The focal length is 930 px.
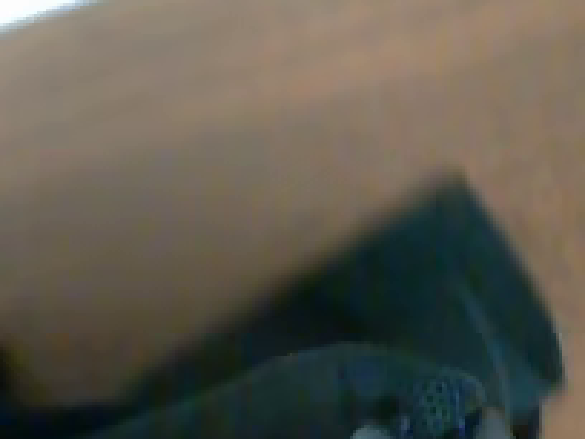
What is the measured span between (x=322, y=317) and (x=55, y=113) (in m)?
0.25

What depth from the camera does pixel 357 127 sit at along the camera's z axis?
0.52m

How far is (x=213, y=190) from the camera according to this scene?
1.774ft

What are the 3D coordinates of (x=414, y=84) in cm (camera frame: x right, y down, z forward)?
(7.0, -7.6, 52.2)

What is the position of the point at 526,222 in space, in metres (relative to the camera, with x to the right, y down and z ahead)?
(0.117, 0.002, 0.456)

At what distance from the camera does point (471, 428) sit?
0.280 ft

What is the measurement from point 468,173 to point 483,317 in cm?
8.1

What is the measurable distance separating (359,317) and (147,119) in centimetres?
20.2

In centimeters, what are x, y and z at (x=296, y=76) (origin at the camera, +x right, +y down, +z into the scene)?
(0.4, -8.6, 55.6)

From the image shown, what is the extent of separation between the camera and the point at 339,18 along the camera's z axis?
1.851 ft

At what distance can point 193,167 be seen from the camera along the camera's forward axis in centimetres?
55.4

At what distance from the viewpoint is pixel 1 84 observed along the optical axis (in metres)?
0.65

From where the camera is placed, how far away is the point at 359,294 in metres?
0.47

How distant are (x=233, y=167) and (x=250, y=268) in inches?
2.62

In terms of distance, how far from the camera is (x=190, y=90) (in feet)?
1.91

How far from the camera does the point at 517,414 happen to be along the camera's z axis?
414 millimetres
